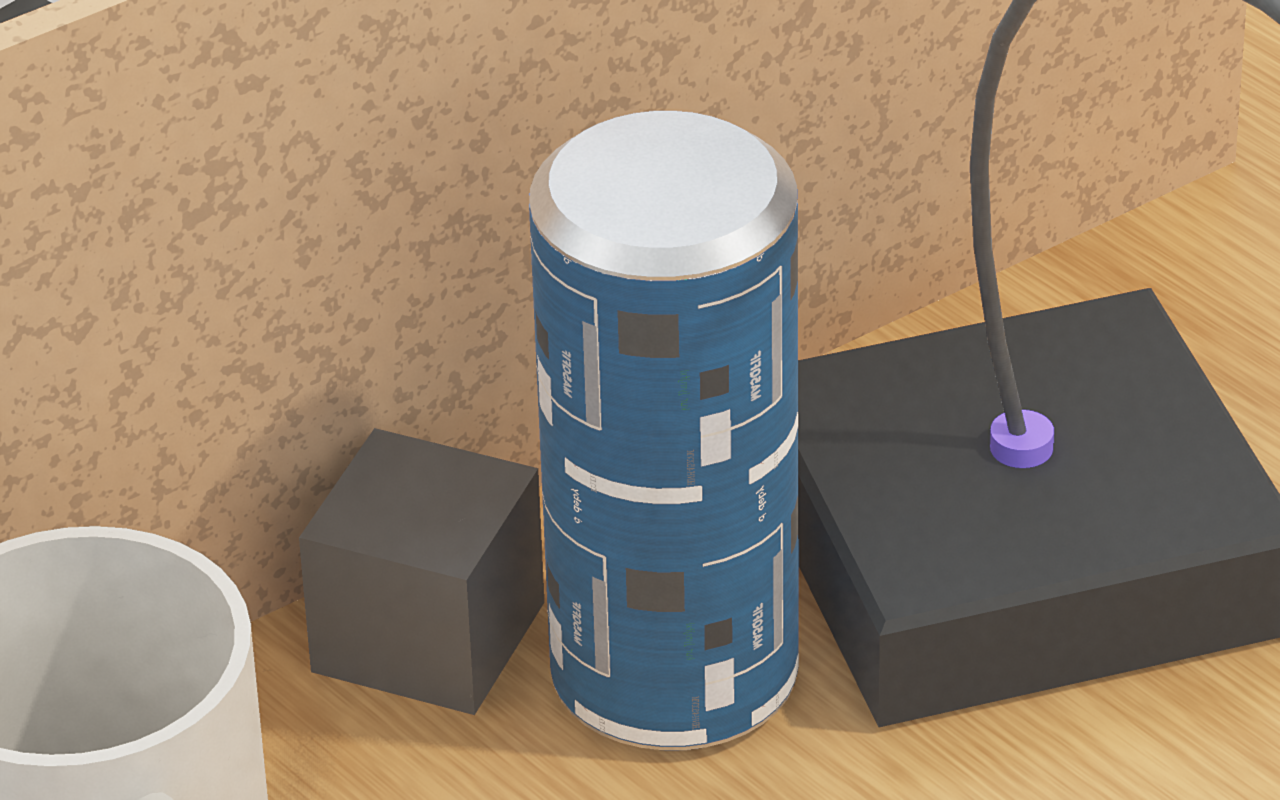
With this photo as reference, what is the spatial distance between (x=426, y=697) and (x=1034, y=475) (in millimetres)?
139

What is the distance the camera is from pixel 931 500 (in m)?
1.03

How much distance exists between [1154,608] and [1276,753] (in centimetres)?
4.0

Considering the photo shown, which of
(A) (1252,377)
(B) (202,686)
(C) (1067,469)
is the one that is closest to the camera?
(B) (202,686)

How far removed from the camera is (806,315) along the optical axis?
3.626 feet

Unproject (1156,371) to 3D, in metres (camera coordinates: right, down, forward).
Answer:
(0.114, -0.006, 1.061)

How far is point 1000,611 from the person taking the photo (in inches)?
39.56

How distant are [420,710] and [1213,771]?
16.8cm

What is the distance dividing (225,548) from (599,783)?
97 mm

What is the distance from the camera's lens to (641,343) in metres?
0.94

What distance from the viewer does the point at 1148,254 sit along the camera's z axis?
114.3 centimetres

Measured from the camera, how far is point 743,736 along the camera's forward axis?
101.7cm

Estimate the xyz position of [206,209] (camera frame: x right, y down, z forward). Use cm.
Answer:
(-8.8, -3.9, 97.7)

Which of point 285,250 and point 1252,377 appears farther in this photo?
point 1252,377

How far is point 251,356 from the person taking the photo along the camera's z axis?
3.301 ft

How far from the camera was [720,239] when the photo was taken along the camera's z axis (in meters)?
0.93

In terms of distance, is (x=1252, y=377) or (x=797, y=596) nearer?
(x=797, y=596)

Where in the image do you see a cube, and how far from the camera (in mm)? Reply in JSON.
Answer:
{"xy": [423, 570], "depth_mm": 1003}
